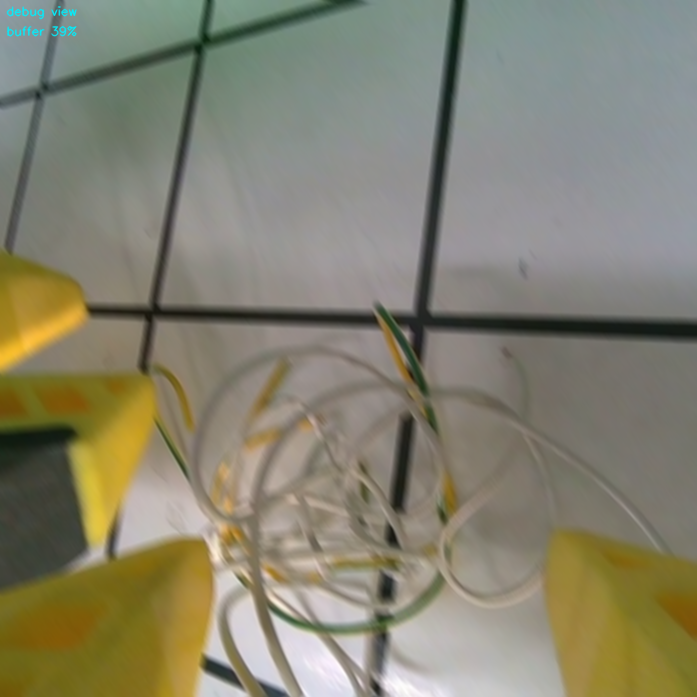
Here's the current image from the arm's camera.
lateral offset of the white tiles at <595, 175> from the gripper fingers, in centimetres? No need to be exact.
About 5 centimetres right.
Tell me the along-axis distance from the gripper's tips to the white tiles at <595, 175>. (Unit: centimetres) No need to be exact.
Still 7 centimetres.
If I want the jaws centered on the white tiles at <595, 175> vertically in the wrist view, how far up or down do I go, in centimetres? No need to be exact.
Estimate: 5 centimetres up.
